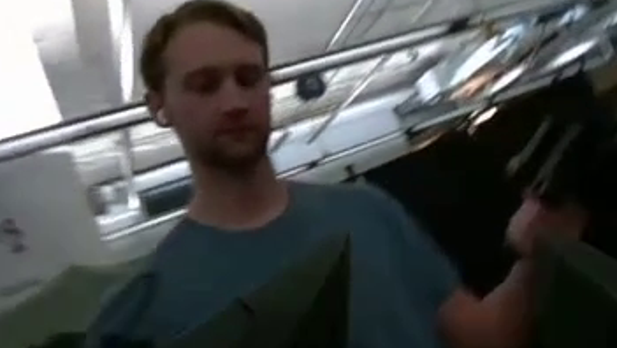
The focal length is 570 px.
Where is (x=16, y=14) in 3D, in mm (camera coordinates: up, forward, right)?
(661, 2485, -1192)

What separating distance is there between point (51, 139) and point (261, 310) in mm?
2569

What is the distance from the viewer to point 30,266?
7.749 feet

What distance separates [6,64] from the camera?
95.13 inches

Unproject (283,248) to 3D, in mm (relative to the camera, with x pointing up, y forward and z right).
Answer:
(-91, 710, -27)

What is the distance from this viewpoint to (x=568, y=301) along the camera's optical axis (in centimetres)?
8.4

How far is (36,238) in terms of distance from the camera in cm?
238.1

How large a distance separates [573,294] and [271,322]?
0.05 metres

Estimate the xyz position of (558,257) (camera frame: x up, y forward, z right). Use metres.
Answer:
(-0.013, 0.087, 0.040)

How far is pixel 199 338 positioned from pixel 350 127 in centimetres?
507.4

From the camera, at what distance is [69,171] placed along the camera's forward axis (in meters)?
2.47

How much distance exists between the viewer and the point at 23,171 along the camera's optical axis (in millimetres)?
2429

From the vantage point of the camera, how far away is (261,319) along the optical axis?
7.1 centimetres

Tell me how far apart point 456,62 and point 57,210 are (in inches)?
143.86

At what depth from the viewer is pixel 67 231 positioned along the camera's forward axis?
2408 millimetres

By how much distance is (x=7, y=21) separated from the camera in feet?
8.01

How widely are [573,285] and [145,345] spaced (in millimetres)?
615
